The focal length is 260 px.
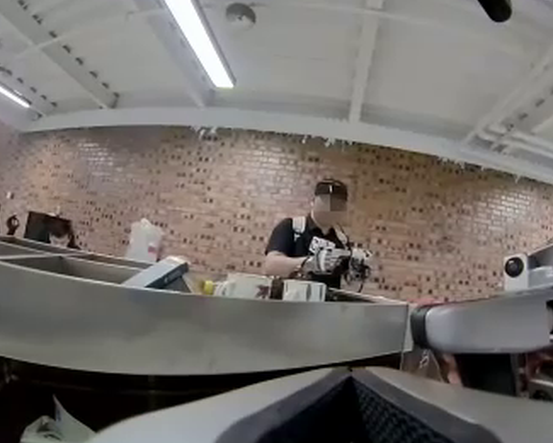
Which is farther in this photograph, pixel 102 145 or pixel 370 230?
pixel 102 145

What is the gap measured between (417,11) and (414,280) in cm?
203.5

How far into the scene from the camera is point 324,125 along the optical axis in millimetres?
2335

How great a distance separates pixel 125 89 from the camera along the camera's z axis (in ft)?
8.682

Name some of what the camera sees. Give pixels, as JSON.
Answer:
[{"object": "person", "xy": [325, 237]}]

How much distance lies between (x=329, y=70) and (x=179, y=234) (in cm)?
188.8

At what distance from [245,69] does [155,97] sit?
3.766 feet

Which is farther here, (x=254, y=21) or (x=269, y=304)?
(x=254, y=21)

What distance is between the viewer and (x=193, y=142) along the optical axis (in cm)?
248.6

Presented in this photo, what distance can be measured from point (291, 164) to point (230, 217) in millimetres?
717

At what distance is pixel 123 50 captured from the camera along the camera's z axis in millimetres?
2034

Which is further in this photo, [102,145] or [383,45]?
[102,145]

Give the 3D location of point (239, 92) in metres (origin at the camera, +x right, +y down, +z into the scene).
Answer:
(-0.407, -1.289, 2.522)

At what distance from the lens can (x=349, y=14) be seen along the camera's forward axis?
139.0 cm

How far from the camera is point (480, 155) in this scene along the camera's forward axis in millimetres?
1997

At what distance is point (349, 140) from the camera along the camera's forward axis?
226.9cm

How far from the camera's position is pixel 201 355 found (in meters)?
0.218

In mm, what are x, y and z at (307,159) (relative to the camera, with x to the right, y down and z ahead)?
(267, -569, 2317)
